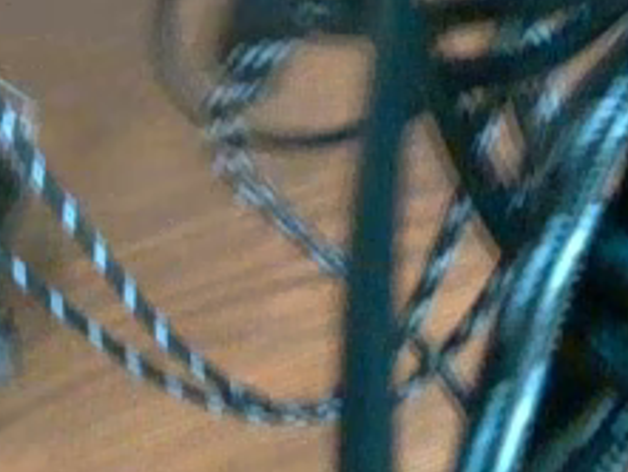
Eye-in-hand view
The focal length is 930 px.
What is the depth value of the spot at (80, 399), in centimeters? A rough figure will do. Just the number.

28

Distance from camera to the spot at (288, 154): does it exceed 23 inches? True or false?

False.

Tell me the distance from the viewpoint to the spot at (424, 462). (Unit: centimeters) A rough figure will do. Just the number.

29

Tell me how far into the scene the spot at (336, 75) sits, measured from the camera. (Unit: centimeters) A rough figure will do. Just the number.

33

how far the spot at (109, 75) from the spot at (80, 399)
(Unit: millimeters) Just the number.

107

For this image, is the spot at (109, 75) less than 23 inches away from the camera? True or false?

True.

